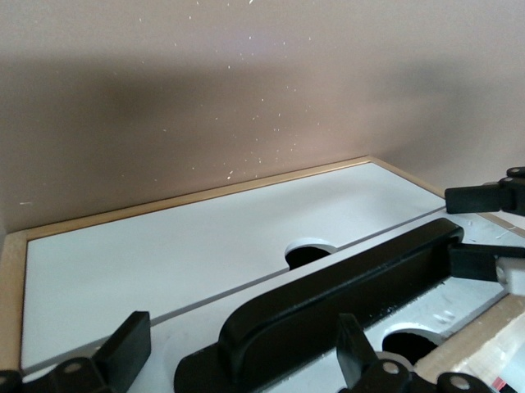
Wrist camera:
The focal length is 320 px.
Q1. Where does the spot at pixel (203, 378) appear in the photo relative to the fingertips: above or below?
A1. The spot at pixel (203, 378) appears below the fingertips in the photo.

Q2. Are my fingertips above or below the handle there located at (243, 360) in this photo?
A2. The fingertips appear above the handle there located at (243, 360) in the photo.

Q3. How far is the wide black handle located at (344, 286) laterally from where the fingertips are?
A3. Close to 0.050 metres right.

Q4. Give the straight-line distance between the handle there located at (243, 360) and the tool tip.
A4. I'd put it at 0.033 metres.

